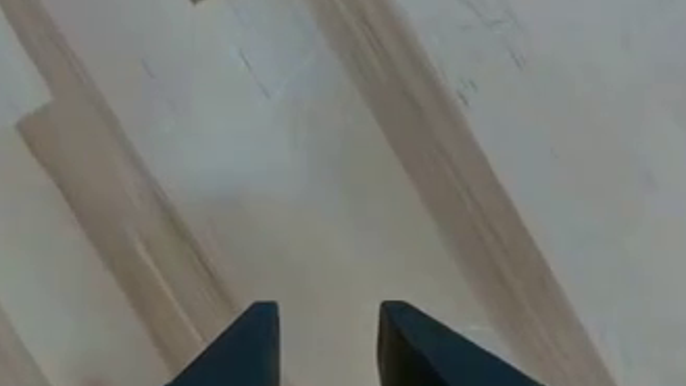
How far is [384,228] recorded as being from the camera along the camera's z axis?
17.6 centimetres

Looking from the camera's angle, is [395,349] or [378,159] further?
[378,159]

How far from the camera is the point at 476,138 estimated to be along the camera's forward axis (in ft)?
0.57

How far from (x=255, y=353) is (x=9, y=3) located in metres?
0.14

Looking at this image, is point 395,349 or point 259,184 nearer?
point 395,349

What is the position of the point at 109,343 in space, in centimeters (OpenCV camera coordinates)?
(-6.3, 4.0, 17.7)

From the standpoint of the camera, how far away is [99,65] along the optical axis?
173 mm

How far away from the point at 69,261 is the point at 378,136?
88mm

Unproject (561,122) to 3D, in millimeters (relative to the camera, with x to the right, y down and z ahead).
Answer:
(53, -17, 174)

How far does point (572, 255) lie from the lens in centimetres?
17.6

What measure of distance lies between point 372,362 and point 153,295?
2.37 inches

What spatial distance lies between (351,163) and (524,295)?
0.06m

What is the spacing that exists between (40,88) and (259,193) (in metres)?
0.06

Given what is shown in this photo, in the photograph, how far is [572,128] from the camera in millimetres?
174

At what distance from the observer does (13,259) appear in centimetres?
17.5

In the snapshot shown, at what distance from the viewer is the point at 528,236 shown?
17.6cm

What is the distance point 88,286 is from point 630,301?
14.0 centimetres

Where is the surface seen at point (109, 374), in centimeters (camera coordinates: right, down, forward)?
(-6.3, 4.9, 17.7)

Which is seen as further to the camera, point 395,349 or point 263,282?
point 263,282

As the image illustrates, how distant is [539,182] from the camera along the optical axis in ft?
0.57

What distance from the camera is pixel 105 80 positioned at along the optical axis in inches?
6.80
